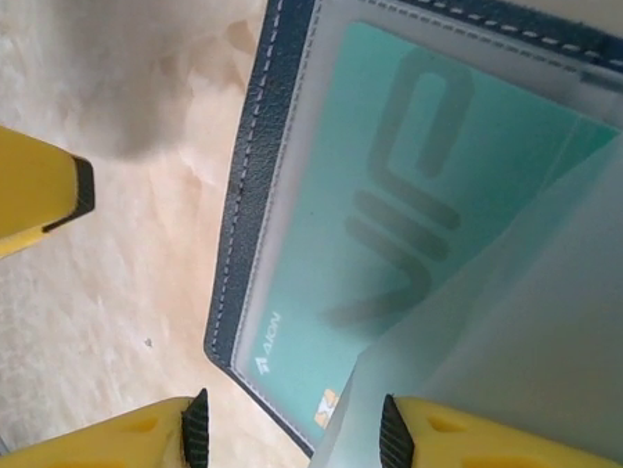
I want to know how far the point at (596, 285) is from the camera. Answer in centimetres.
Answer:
7.2
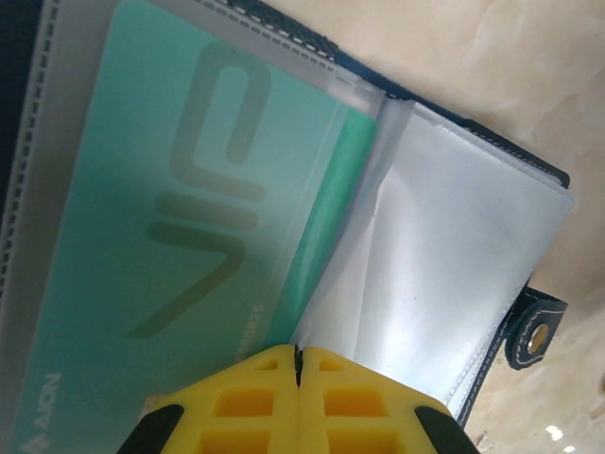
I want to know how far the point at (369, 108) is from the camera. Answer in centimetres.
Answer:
8.8
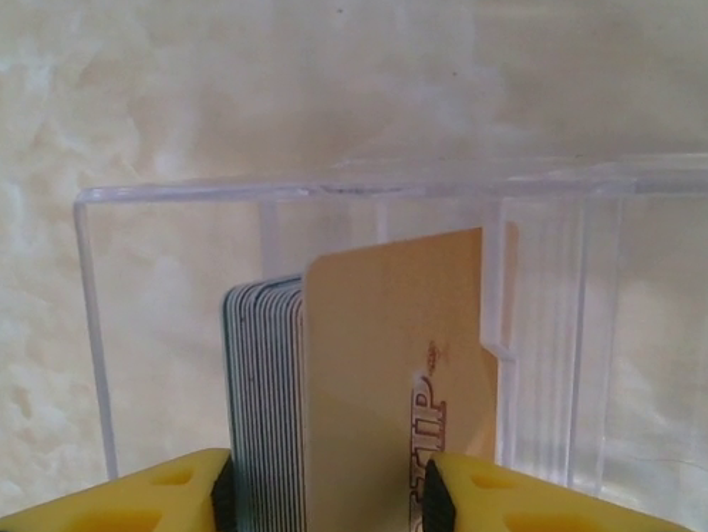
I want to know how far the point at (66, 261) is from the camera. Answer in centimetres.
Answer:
18.3
